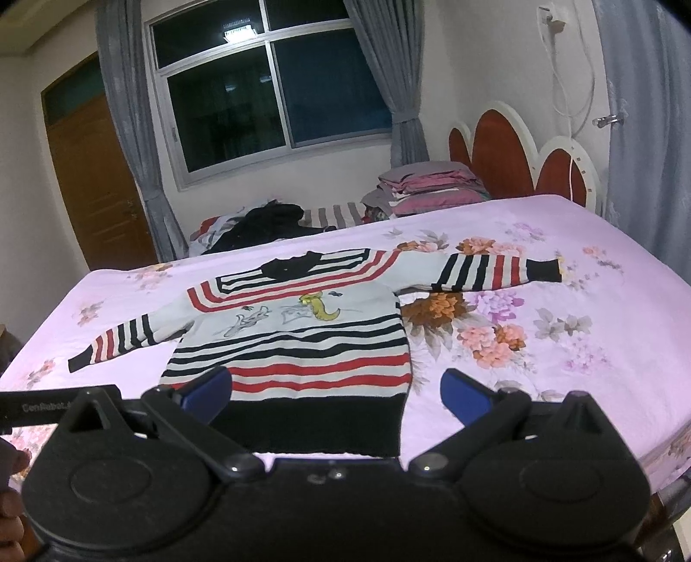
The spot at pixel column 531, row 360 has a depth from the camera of 0.4m.
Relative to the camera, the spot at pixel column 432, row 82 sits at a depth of 1.8m.
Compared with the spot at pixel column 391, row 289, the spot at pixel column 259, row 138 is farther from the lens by 1.4m.
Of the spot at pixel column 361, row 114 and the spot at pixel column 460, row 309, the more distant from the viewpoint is the spot at pixel column 361, row 114.
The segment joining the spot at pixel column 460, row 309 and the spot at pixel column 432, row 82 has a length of 2.0m.
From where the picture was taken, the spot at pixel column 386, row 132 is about 2.1m away.
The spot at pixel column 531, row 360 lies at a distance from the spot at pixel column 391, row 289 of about 0.3m.
